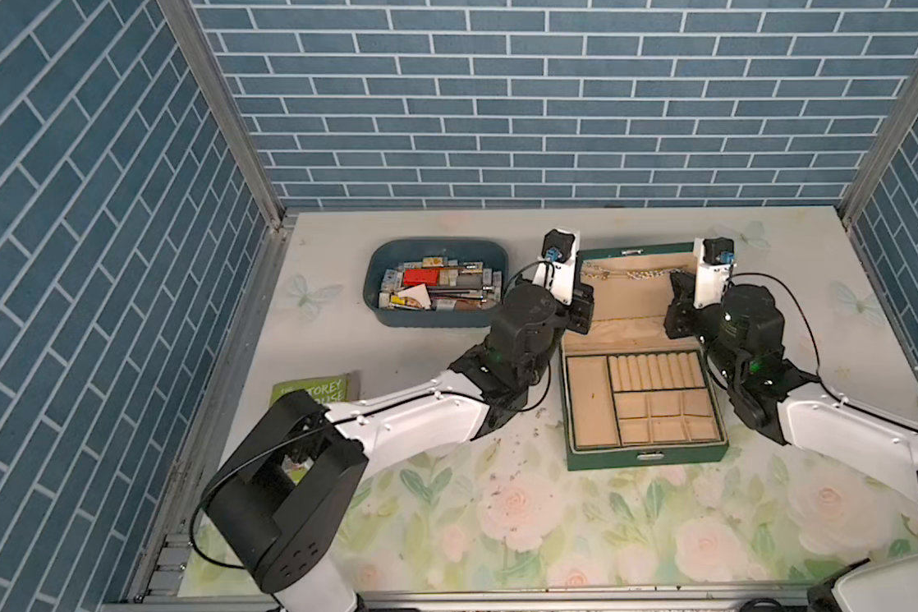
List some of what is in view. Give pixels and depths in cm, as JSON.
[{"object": "blue plastic tray", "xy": [430, 282], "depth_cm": 109.2}, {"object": "red box in tray", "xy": [411, 276], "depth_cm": 111.0}]
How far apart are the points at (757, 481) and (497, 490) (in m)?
0.382
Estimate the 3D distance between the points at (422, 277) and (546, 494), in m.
0.436
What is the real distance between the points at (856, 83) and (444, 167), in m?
0.759
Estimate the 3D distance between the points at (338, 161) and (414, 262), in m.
0.262
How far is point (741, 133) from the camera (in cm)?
113.2
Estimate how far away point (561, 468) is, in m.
0.904
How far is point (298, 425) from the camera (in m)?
0.475
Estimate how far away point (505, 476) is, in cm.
88.9
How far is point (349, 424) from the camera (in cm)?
49.5
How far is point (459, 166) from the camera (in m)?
1.183
